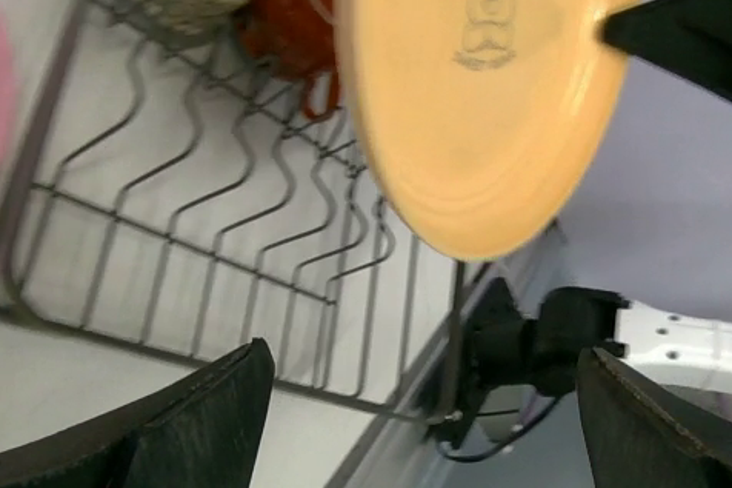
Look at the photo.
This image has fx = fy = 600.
Operator: Pushed sideways the short way to the frame's border, which border does the round tan-orange plate near (482, 80) hit, right or left?
Robot: Right
Operator: Turned upside down by a half turn, would the image show the round tan-orange plate near (482, 80) in its left half?
Robot: Yes
